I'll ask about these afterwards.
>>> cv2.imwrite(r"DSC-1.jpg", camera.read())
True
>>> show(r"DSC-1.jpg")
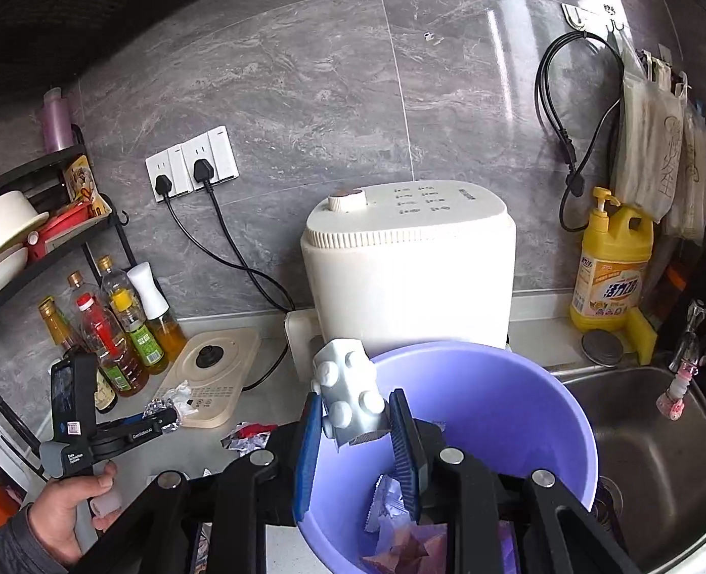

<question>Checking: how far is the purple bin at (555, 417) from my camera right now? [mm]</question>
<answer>Roughly 168 mm.</answer>
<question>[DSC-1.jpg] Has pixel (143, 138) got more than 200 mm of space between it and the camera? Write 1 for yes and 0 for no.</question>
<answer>1</answer>
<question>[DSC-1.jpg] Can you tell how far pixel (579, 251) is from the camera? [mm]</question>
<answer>Roughly 426 mm.</answer>
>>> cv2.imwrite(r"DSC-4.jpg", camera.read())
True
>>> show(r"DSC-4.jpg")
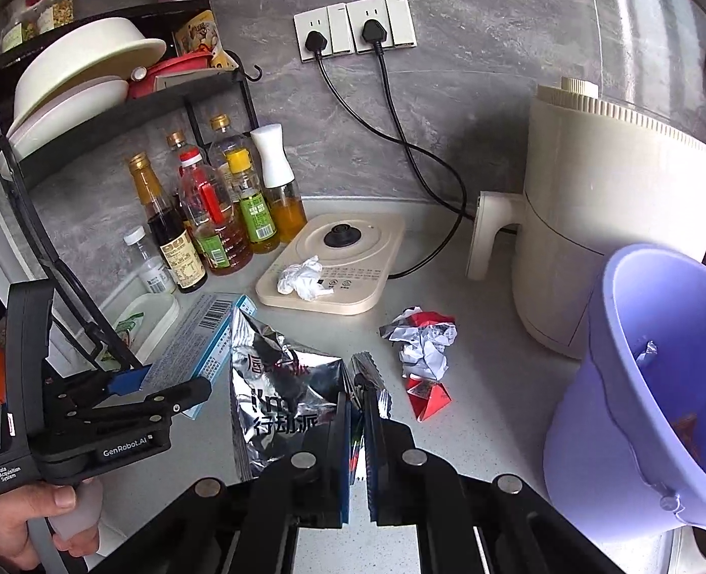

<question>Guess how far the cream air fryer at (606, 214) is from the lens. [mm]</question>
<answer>Roughly 171 mm.</answer>
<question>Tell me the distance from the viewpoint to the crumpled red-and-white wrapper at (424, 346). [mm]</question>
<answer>Roughly 272 mm.</answer>
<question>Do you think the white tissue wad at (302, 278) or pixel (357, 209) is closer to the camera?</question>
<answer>The white tissue wad at (302, 278).</answer>
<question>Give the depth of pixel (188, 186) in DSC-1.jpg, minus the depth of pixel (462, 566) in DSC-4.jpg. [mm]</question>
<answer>405 mm.</answer>
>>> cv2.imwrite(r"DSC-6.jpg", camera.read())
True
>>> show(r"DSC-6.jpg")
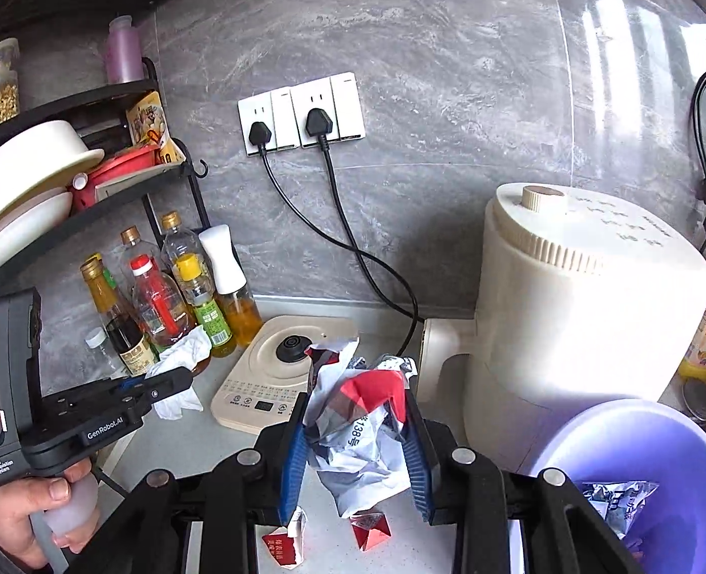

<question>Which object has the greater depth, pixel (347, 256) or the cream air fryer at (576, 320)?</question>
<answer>Pixel (347, 256).</answer>
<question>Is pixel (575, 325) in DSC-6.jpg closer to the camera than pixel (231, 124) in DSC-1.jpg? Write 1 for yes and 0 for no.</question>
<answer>1</answer>
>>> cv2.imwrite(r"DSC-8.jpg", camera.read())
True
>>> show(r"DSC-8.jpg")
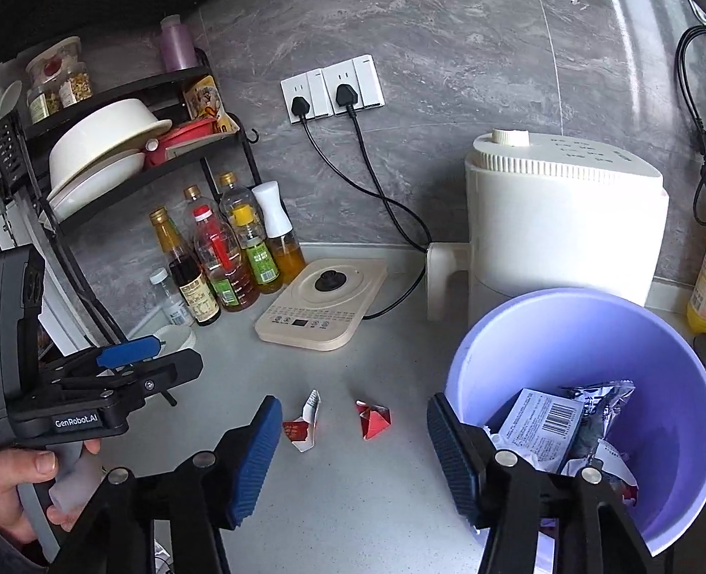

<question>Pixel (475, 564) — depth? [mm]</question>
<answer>Roughly 167 mm.</answer>
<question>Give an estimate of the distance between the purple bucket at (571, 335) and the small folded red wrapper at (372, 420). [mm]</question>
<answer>Roughly 209 mm.</answer>
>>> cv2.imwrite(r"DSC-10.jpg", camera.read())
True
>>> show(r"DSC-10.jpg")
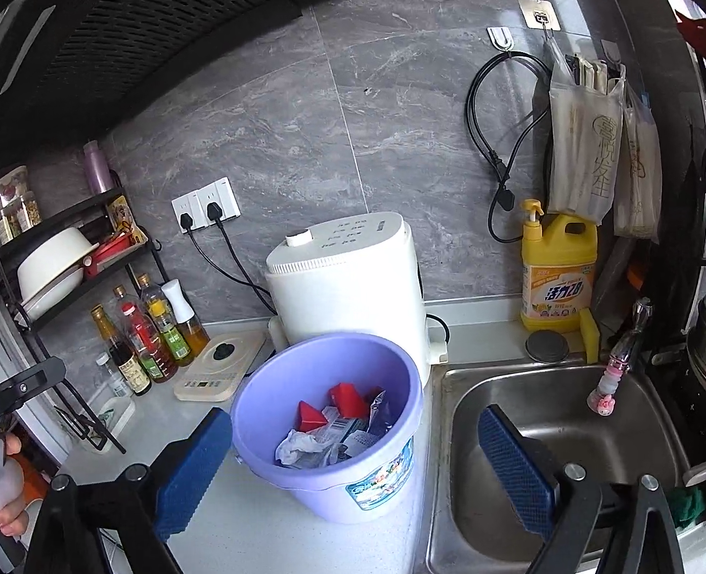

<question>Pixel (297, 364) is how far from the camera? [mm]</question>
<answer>Roughly 365 mm.</answer>
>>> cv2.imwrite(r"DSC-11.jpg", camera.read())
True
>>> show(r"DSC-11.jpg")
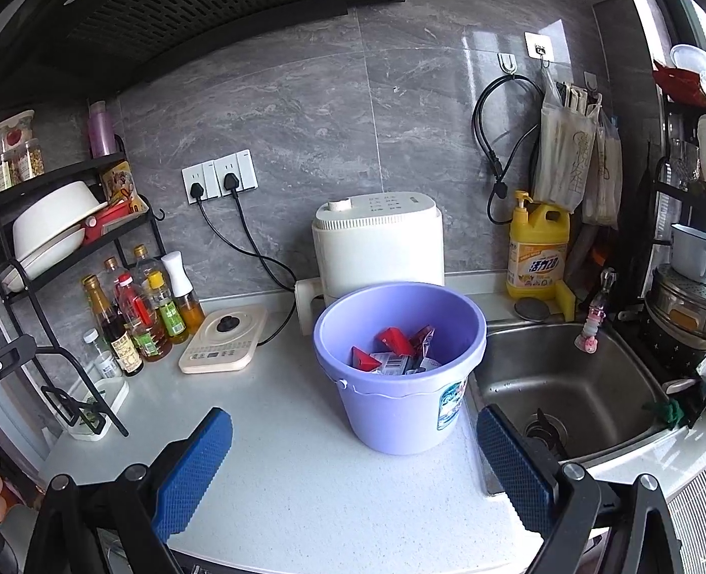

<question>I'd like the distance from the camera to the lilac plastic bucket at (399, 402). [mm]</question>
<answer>Roughly 284 mm.</answer>
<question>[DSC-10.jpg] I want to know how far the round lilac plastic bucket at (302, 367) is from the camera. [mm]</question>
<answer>Roughly 369 mm.</answer>
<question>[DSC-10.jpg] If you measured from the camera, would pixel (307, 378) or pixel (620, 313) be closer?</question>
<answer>Pixel (307, 378).</answer>
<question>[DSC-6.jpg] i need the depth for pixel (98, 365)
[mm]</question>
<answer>Roughly 411 mm.</answer>
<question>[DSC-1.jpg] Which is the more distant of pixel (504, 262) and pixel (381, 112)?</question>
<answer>Pixel (381, 112).</answer>
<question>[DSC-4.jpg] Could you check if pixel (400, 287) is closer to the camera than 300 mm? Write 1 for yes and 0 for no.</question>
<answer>0</answer>
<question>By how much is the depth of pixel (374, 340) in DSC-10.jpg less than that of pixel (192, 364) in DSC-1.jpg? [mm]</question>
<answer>152 mm.</answer>
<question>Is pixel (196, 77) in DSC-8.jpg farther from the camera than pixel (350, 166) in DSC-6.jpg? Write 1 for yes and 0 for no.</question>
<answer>1</answer>
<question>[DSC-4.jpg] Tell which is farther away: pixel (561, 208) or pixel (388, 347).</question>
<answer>Pixel (388, 347).</answer>
